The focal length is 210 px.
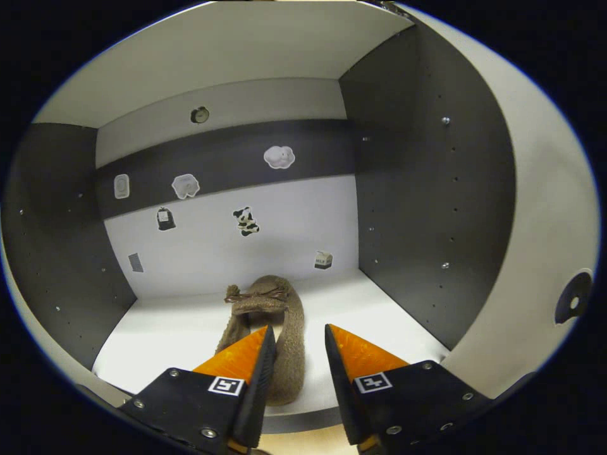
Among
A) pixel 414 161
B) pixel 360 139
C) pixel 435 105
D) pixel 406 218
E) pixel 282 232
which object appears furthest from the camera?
pixel 282 232

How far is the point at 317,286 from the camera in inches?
14.46

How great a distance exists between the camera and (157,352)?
0.181m

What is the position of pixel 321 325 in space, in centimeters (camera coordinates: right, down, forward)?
(2.8, 16.0, 26.0)

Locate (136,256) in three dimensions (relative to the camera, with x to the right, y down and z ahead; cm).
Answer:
(-32.7, 6.3, 29.0)

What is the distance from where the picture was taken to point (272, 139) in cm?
30.2

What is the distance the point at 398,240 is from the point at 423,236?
2.25 inches

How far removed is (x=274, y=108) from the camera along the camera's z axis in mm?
287

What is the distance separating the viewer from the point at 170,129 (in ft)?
0.825

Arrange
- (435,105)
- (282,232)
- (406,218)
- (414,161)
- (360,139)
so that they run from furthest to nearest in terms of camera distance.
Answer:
(282,232), (360,139), (406,218), (414,161), (435,105)

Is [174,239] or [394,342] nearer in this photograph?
[394,342]

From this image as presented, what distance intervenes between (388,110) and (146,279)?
530mm

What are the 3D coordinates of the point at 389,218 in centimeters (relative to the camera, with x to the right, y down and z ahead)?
(12.4, -1.5, 27.4)

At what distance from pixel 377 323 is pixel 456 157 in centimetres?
25.5

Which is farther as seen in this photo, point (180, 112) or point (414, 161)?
point (180, 112)

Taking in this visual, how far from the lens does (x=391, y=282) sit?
289mm

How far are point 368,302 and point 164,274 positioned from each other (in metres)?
0.380

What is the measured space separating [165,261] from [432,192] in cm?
43.0

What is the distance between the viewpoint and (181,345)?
207 mm

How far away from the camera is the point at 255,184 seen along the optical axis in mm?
317

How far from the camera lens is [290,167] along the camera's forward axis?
32.2 cm

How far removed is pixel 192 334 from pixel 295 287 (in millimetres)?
213
